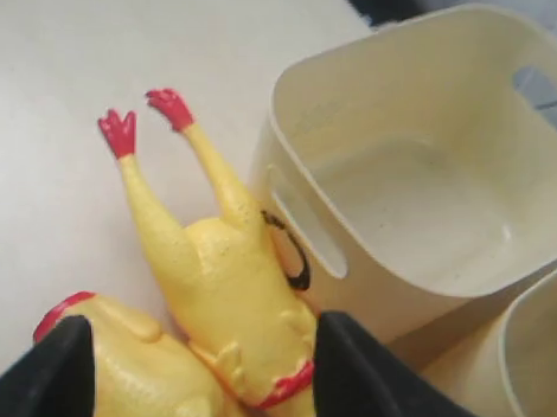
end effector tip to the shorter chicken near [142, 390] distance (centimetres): 21.0
